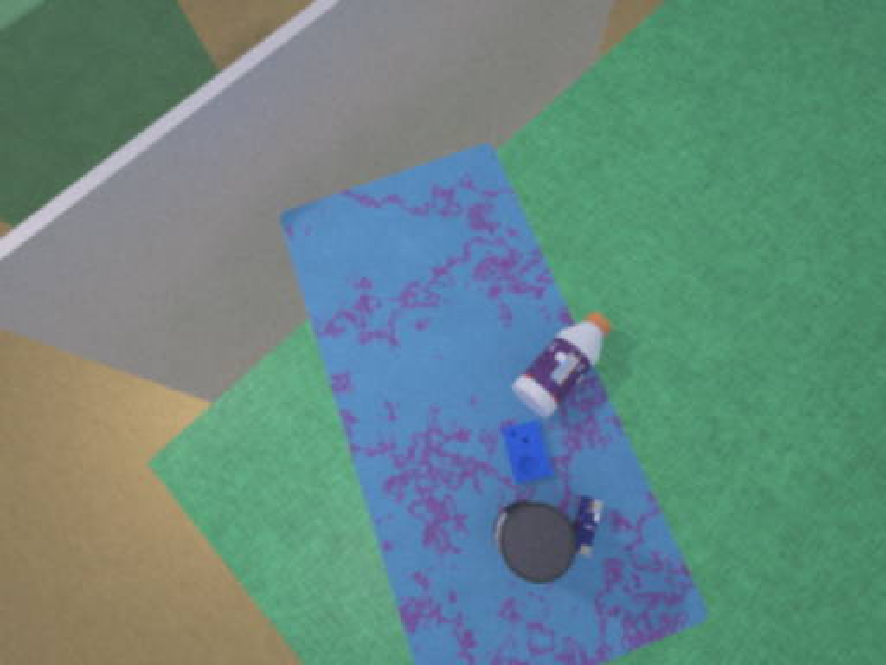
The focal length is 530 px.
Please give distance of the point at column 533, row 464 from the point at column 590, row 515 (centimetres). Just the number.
7.8
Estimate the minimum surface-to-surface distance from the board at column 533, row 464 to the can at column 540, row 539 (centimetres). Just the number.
1.8
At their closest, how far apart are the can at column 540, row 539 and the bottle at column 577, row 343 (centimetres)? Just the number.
9.0
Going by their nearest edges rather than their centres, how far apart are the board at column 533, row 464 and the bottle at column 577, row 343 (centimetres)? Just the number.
0.6
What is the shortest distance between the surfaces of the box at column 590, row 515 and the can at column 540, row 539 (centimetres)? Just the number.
1.4
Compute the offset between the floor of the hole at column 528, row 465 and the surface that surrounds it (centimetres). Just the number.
0.7
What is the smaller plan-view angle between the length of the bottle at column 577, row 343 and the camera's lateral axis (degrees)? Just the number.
47
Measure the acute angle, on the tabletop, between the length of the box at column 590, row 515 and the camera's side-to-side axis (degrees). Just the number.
70
